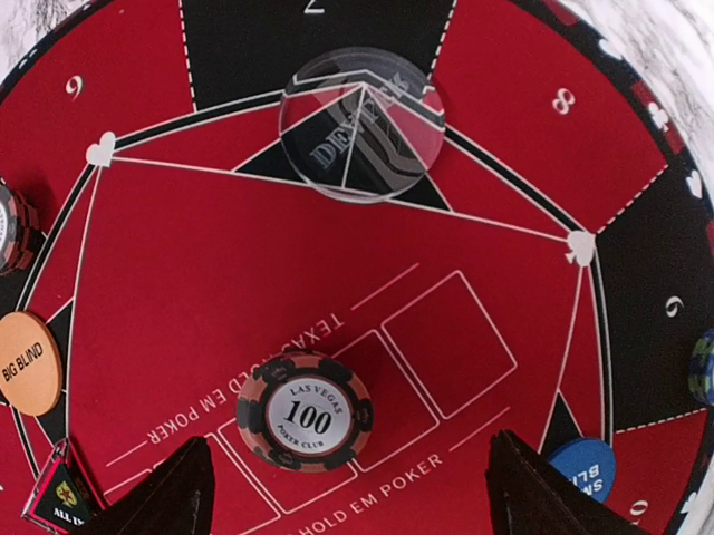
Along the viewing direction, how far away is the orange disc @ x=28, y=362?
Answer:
about 127mm
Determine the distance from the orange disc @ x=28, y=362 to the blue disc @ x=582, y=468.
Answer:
about 251mm
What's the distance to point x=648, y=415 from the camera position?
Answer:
about 137mm
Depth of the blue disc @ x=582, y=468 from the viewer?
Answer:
about 132mm
